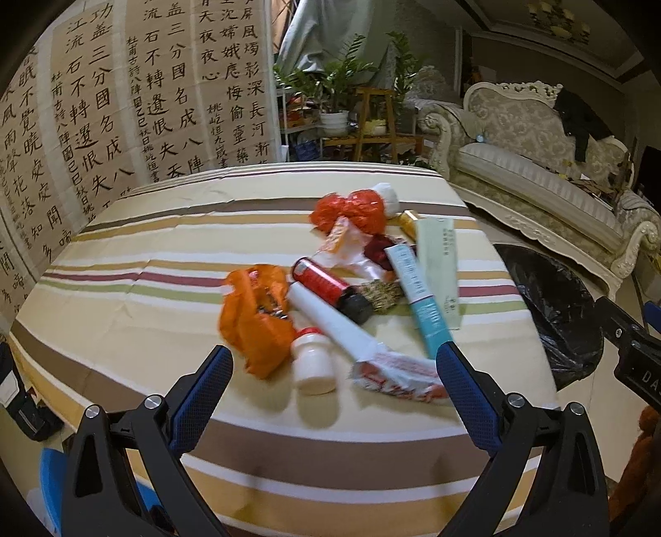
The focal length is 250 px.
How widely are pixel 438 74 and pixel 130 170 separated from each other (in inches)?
159.94

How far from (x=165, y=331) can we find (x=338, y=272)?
0.532 feet

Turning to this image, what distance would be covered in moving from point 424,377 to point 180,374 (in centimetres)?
16.5

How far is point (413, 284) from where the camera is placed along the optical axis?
17.1 centimetres

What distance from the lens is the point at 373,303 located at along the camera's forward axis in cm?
18.1

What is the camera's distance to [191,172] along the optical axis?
0.84 meters

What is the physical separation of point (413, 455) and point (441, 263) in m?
0.14

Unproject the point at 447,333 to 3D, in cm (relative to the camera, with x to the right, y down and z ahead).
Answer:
(7.9, 3.8, 16.0)

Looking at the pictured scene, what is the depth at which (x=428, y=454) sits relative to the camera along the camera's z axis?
11.1 centimetres

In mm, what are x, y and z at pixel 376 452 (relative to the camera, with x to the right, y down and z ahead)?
(24, 97, 115)

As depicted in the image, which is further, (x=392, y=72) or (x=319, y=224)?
(x=392, y=72)

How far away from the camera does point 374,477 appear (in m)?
0.10

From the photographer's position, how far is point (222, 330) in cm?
14.8

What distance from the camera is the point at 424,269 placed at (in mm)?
183

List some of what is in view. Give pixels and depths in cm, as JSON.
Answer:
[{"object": "black cap", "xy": [355, 307], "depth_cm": 17.5}, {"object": "white tube", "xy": [330, 322], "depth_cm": 17.1}, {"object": "red cap", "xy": [309, 331], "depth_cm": 15.8}, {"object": "red-orange crumpled bag", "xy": [355, 210], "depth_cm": 24.1}, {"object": "striped cloth", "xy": [136, 297], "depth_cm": 20.3}, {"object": "pale green box", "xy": [438, 264], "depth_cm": 18.2}]

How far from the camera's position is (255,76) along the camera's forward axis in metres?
0.78

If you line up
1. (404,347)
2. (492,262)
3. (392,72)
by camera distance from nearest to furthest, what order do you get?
(404,347)
(492,262)
(392,72)

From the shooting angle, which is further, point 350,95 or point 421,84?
point 421,84
